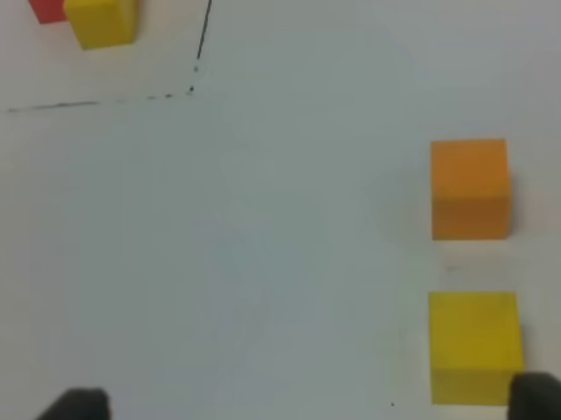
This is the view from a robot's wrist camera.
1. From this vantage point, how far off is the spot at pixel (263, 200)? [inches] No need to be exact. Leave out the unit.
19
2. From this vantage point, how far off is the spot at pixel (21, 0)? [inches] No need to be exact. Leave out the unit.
26
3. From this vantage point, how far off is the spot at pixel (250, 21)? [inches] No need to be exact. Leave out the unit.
23
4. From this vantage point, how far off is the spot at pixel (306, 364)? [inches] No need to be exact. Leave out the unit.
16
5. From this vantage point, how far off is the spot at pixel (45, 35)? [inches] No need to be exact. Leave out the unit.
24
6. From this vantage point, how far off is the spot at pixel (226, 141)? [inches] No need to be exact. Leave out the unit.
20
